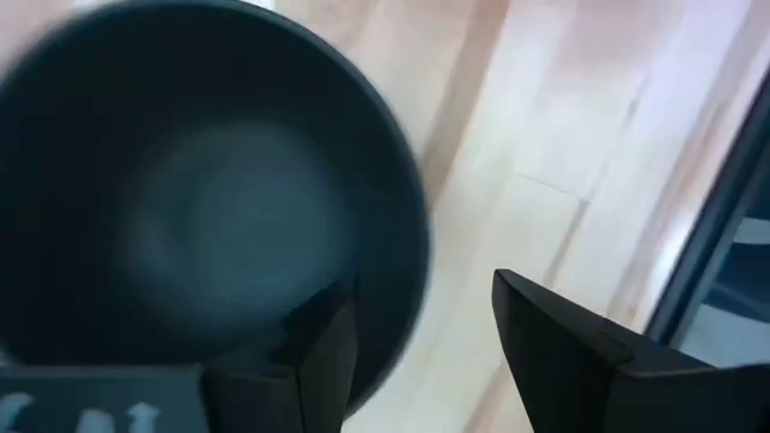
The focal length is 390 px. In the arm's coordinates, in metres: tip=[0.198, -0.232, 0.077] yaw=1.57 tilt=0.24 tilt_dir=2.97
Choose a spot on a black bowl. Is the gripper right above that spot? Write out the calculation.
Black bowl: at (206, 206)
Going straight down, the gripper lands at: (401, 239)
Offset right in the image ≈ -0.093 m
Offset up in the image ≈ 0.018 m
Image right, in the arm's axes = (cos(yaw), sin(yaw)) = (cos(1.57), sin(1.57)) = (0.001, 1.000)
Image up, in the arm's axes = (-sin(yaw), cos(yaw)) = (-1.000, 0.001)
Move = offset right · image right + offset up · image up = -0.093 · (0.001, 1.000) + 0.018 · (-1.000, 0.001) = (-0.018, -0.093) m
New position = tip + move = (0.198, -0.232) + (-0.018, -0.093) = (0.180, -0.325) m
Length of the move = √((-0.018)² + (-0.093)²) = 0.095 m
Lined up (within 0.02 m)? 0.095 ≥ 0.02, so no
